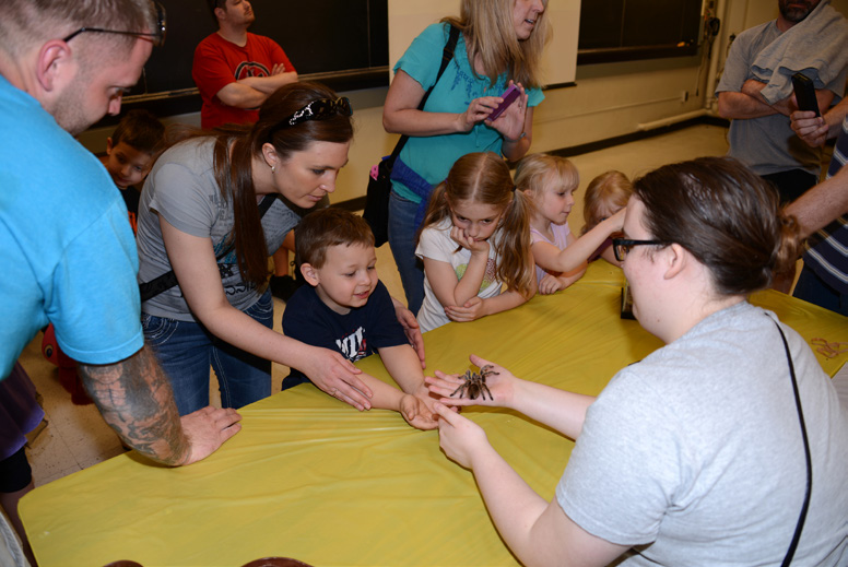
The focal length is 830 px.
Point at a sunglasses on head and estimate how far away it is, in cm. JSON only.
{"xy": [316, 113], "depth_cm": 153.0}
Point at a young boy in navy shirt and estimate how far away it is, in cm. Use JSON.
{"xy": [353, 310], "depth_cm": 175.4}
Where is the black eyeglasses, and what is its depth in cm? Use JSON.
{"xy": [627, 245], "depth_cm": 119.5}
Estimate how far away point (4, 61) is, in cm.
104.9
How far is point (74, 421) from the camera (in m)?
2.403
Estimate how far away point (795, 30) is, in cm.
245.5
